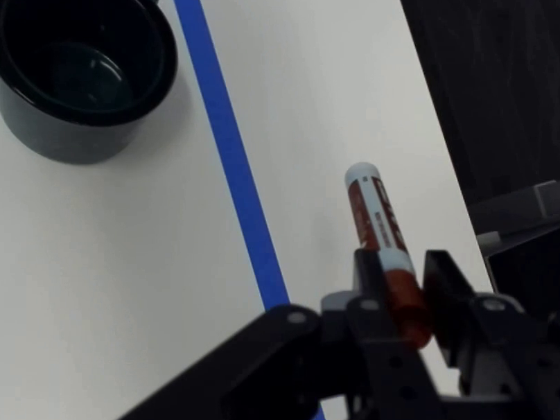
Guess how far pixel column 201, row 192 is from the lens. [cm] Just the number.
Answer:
40.7
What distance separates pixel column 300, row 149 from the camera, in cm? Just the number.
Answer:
45.7
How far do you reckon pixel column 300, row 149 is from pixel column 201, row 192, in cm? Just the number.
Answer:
10.3
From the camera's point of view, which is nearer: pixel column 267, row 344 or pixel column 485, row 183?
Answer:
pixel column 267, row 344
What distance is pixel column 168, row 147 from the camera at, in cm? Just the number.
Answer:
40.3
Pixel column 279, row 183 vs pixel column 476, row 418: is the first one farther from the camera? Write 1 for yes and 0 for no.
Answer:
1
